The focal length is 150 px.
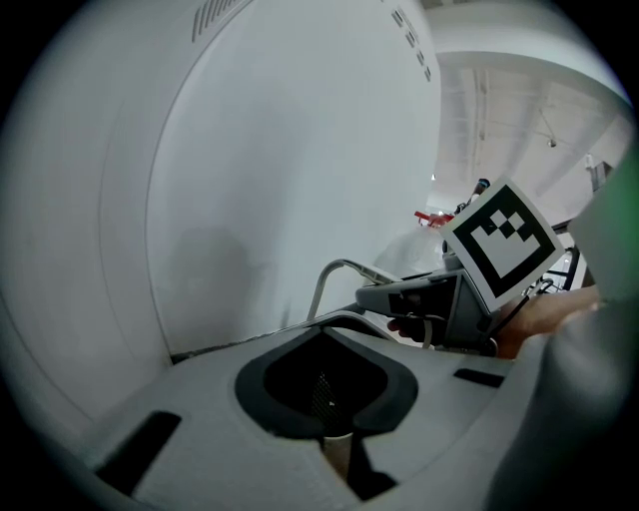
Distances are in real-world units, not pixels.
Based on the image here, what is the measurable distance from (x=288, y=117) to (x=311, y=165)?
9.2 centimetres

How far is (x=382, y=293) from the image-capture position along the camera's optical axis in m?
0.140

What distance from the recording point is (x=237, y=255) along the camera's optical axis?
22.6cm

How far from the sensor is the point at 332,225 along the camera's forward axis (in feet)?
1.156

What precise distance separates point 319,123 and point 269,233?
8.91 inches

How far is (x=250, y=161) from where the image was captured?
7.36 inches

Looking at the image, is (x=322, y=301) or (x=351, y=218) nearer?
(x=351, y=218)

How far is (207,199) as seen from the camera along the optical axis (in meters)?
0.168

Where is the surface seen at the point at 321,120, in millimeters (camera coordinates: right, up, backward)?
(7, 253, -231)

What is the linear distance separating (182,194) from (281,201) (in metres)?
0.148

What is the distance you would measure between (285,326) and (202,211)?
32.5cm

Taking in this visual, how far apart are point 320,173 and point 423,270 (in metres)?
0.403

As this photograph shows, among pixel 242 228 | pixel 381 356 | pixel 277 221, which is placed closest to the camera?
pixel 381 356

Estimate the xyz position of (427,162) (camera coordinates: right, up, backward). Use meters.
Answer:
(0.648, 0.543, -0.697)

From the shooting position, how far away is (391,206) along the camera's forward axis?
0.533 m

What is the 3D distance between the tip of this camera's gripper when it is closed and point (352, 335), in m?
0.024

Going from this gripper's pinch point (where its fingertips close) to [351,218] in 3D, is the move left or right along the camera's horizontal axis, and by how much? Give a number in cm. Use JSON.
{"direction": "right", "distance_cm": 8.2}

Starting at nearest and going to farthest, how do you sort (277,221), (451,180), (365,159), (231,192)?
(231,192)
(277,221)
(365,159)
(451,180)

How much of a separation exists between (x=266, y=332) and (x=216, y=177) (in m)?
0.335

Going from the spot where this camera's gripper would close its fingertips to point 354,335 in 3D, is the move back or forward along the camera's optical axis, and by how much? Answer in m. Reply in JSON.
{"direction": "back", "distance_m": 0.018}

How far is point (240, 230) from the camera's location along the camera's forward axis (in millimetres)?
215

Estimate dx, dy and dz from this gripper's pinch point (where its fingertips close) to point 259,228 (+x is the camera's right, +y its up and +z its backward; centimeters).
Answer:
(-10.5, 9.5, -12.6)

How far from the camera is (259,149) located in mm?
188

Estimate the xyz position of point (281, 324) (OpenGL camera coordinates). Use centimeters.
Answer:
(-9.4, -18.0, -35.4)

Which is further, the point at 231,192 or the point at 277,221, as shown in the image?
the point at 277,221

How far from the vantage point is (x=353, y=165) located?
0.329 meters

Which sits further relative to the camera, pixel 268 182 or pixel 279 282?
pixel 279 282
